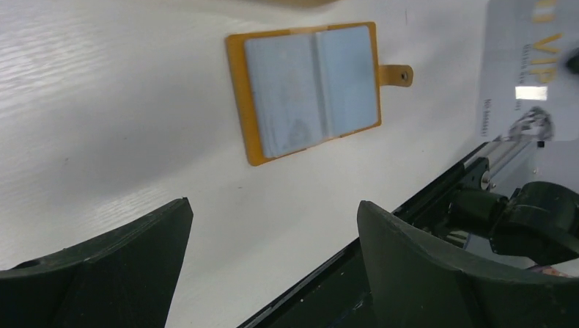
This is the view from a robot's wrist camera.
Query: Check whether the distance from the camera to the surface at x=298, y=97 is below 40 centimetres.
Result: yes
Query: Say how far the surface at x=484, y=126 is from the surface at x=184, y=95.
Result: approx. 20.5 centimetres
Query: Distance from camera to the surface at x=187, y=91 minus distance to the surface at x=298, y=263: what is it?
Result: approx. -8.6 centimetres
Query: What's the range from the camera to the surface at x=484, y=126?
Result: approx. 20.8 centimetres
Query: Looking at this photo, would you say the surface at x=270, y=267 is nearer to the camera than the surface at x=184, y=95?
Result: no
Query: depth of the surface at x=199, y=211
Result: approx. 24.8 centimetres
